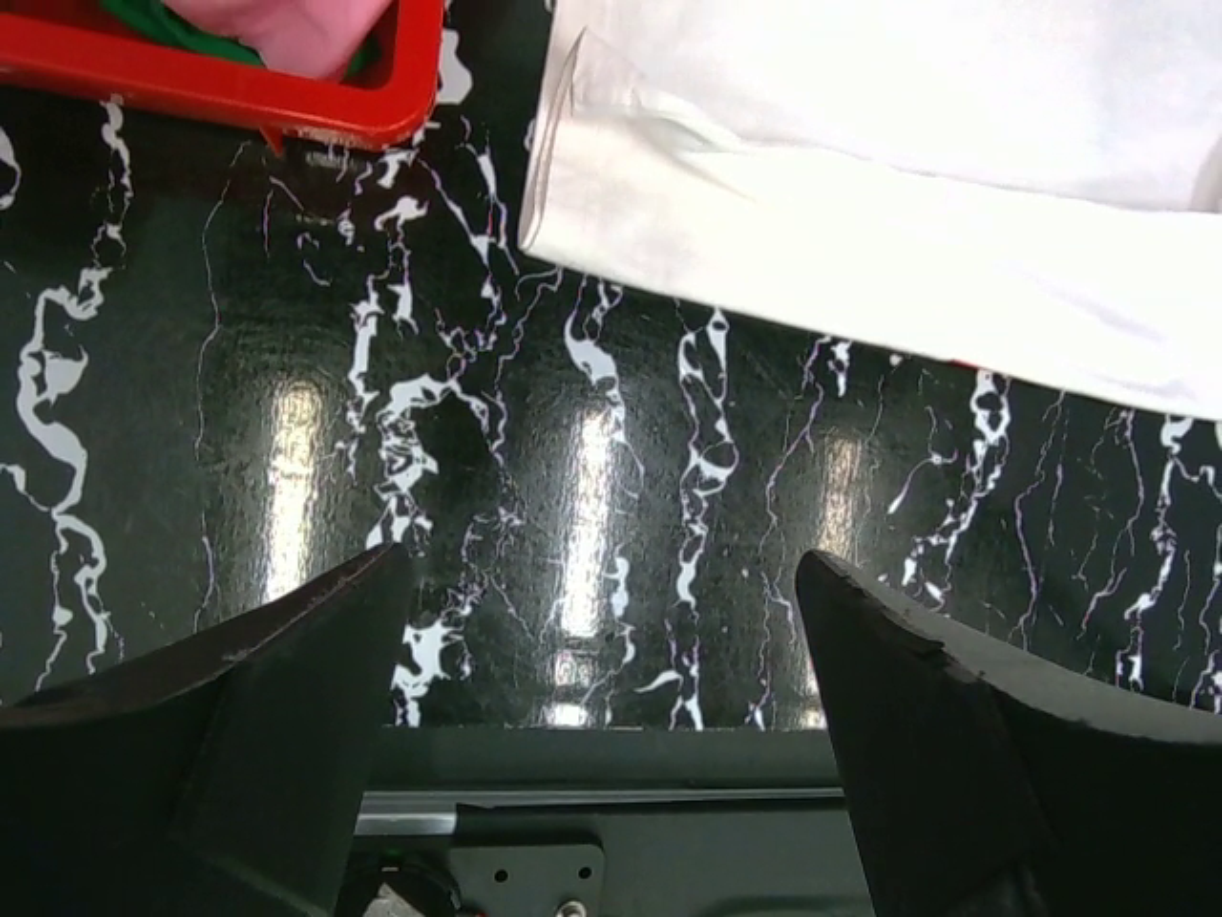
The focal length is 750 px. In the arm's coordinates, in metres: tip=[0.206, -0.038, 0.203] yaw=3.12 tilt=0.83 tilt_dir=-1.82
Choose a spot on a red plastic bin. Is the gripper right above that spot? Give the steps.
Red plastic bin: at (62, 46)
Going straight down, the gripper lands at: (505, 478)
Offset right in the image ≈ -0.138 m
Offset up in the image ≈ 0.134 m
Image right, in the arm's axes = (cos(yaw), sin(yaw)) = (cos(3.12), sin(3.12)) = (-1.000, 0.022)
Image up, in the arm's axes = (-sin(yaw), cos(yaw)) = (-0.022, -1.000)
Move = offset right × image right + offset up × image up = -0.138 × (-1.000, 0.022) + 0.134 × (-0.022, -1.000) = (0.135, -0.137) m
Goal = tip + move = (0.206, -0.038) + (0.135, -0.137) = (0.341, -0.175) m
Length of the move = √(0.135² + (-0.137)²) = 0.192 m
Lined up (within 0.02 m)? 0.192 ≥ 0.02, so no
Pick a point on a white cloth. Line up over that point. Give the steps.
White cloth: at (732, 151)
Going straight down, the gripper lands at: (505, 478)
Offset right in the image ≈ 0.090 m
Offset up in the image ≈ 0.139 m
Image right, in the arm's axes = (cos(yaw), sin(yaw)) = (cos(3.12), sin(3.12)) = (-1.000, 0.022)
Image up, in the arm's axes = (-sin(yaw), cos(yaw)) = (-0.022, -1.000)
Move = offset right × image right + offset up × image up = 0.090 × (-1.000, 0.022) + 0.139 × (-0.022, -1.000) = (-0.093, -0.137) m
Goal = tip + move = (0.206, -0.038) + (-0.093, -0.137) = (0.113, -0.175) m
Length of the move = √((-0.093)² + (-0.137)²) = 0.166 m
Lined up already (within 0.02 m)? 0.166 ≥ 0.02, so no
